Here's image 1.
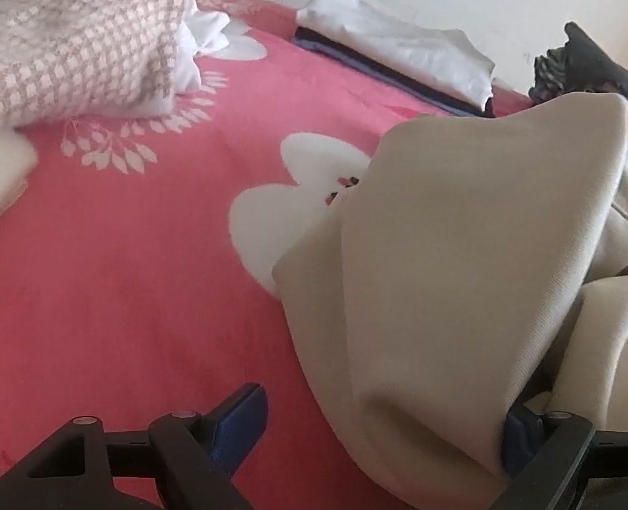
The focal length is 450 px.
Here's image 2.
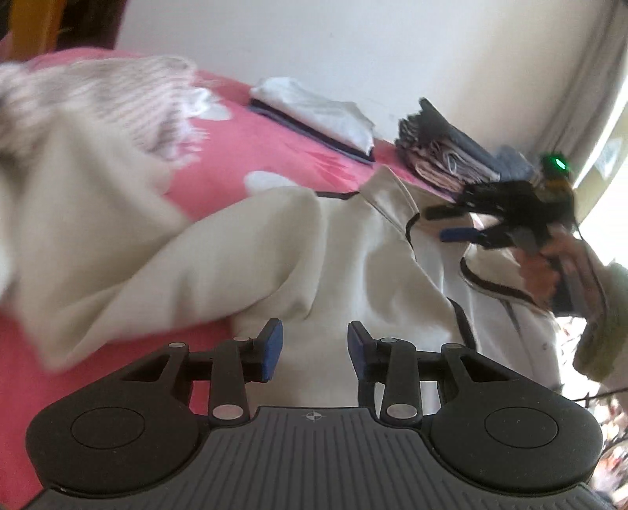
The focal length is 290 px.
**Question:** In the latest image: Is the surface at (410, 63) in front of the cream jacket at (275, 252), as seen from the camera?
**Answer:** no

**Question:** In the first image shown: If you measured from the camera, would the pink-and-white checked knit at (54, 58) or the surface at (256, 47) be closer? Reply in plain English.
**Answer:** The pink-and-white checked knit at (54, 58) is in front.

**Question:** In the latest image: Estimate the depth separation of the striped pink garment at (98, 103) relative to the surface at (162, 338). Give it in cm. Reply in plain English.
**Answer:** Depth difference is 3.2 cm.

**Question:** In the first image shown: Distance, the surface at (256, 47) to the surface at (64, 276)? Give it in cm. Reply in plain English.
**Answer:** 40.2 cm or so.

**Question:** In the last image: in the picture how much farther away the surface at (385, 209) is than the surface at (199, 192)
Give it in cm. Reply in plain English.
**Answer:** It's 11.6 cm farther away.

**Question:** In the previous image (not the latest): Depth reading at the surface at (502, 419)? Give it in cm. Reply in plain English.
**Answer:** The depth is 10.9 cm.

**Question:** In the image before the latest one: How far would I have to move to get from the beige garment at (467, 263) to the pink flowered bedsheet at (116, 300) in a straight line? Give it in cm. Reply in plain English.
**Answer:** It comes to 15.7 cm.

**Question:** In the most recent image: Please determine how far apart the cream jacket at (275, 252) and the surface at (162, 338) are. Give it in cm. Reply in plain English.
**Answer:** My estimate is 10.9 cm.

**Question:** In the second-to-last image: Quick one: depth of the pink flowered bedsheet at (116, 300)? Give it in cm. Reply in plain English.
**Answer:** Somewhere near 20.0 cm.

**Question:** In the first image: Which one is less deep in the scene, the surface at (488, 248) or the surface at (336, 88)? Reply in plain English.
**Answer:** Looks like the surface at (488, 248).

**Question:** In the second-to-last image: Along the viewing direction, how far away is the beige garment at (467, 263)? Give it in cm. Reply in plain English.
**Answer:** I'd say 13.7 cm.

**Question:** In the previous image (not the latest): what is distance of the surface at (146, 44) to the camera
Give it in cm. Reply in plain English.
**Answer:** It's roughly 29.3 cm from the lens.

